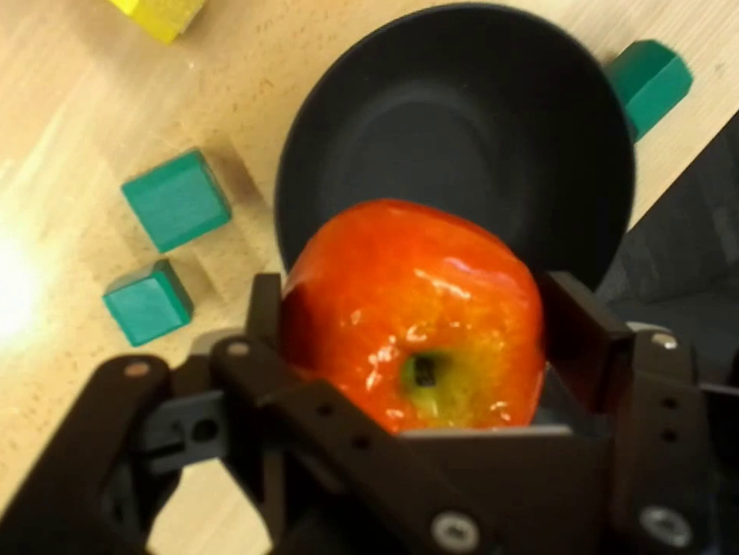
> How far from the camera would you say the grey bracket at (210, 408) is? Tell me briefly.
The camera sees the grey bracket at (210, 408) at a depth of 10.6cm.
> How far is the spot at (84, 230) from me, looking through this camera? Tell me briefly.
Seen from the camera, the spot at (84, 230) lies at a depth of 28.5cm.
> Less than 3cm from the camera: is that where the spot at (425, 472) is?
No.
